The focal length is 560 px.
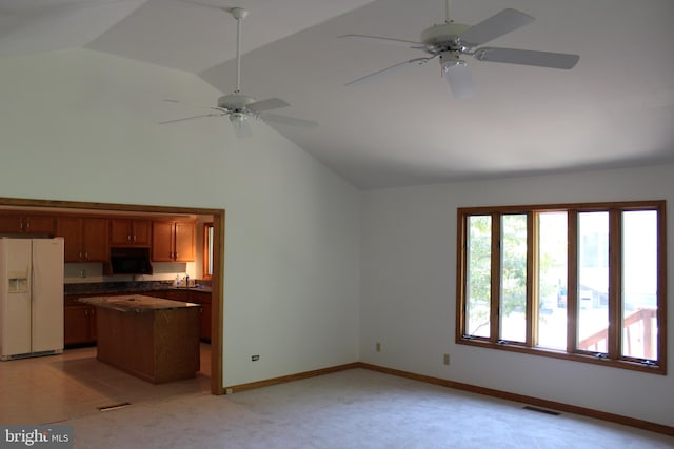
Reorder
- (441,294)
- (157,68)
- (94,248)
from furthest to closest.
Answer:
(94,248)
(441,294)
(157,68)

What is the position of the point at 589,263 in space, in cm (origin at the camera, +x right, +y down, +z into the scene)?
(250, 39, 554)

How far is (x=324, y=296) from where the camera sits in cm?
714

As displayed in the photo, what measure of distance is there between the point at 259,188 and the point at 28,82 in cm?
256

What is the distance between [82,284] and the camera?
901cm

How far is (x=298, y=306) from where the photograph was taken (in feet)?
22.4

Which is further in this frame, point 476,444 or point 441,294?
point 441,294

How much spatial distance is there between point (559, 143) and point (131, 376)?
214 inches

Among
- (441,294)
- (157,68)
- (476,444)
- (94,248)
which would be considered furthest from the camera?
(94,248)

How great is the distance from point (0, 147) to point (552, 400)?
220 inches

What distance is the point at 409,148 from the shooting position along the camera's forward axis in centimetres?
591

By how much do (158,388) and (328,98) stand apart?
3.69m

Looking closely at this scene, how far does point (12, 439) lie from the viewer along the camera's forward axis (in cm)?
457

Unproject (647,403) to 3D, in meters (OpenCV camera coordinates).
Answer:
(2.78, 1.61, 5.01)

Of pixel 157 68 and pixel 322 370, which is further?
pixel 322 370

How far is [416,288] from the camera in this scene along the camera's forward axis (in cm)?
687

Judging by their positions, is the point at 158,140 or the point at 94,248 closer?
the point at 158,140

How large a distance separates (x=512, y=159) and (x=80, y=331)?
6.78m

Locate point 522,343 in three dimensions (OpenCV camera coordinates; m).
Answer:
(1.99, 1.27, 5.97)

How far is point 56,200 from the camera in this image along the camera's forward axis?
16.2 feet

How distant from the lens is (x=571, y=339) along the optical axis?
5551mm

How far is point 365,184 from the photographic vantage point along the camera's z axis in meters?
7.33

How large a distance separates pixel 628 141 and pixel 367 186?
340cm
